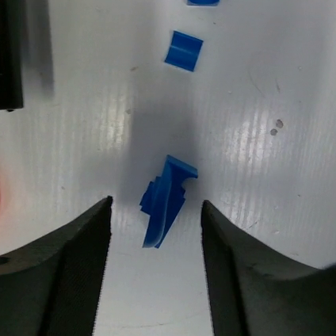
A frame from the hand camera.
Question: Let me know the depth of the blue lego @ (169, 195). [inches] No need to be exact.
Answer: 7 in

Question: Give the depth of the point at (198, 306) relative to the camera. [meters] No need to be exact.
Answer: 0.20 m

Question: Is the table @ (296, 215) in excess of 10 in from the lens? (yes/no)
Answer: No

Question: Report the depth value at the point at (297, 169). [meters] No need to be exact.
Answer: 0.17 m

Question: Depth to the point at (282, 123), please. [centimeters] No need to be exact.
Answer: 17 cm

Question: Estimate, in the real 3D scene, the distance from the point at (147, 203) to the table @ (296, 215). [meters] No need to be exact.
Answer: 0.09 m

